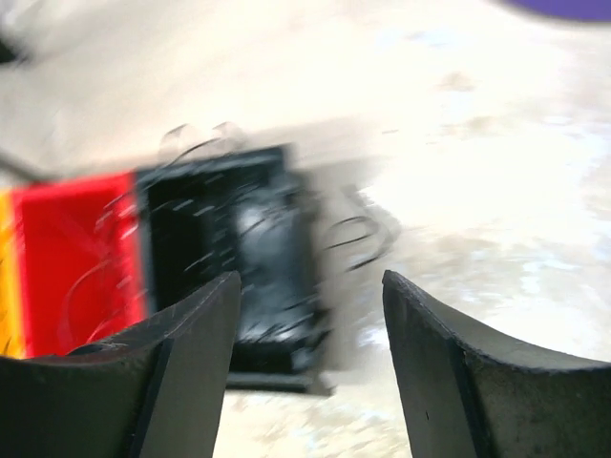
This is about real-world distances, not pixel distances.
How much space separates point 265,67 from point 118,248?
21.6 cm

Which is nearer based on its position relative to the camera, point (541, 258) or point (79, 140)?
point (541, 258)

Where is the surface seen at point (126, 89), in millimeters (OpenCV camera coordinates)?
(-178, -139, 354)

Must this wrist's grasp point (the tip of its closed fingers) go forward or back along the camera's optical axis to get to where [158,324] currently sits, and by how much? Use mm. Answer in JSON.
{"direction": "back", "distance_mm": 60}

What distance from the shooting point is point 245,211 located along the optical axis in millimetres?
318

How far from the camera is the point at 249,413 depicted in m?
0.330

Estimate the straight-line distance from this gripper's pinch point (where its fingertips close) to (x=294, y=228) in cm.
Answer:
8.3

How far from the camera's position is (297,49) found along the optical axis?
30.5cm

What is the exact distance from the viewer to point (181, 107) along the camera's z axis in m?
0.338

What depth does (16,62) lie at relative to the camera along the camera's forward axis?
391 millimetres

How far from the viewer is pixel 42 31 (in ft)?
1.247

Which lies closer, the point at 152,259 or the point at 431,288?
the point at 152,259

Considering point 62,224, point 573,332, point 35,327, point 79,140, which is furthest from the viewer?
point 79,140

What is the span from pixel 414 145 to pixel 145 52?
0.263 metres

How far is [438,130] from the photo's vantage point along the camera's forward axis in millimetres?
277

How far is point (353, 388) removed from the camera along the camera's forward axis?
30.3 cm

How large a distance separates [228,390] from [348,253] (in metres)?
0.141

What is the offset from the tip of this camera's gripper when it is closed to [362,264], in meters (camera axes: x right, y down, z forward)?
(0.040, 0.006, 0.148)

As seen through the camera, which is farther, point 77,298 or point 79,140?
point 79,140

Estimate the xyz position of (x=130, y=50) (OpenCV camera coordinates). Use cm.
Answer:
(-17.3, -17.5, 35.1)

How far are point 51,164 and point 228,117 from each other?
0.208 meters

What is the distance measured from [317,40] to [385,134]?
0.095 meters

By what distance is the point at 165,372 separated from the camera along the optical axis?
75 millimetres

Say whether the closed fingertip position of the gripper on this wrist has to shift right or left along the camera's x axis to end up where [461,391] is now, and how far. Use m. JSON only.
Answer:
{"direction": "right", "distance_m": 0.029}

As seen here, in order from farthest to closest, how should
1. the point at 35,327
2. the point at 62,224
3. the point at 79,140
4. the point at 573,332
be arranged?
1. the point at 79,140
2. the point at 62,224
3. the point at 35,327
4. the point at 573,332

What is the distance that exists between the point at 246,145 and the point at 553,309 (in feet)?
0.873

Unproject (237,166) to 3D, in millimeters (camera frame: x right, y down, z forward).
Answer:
(-48, -43, 238)
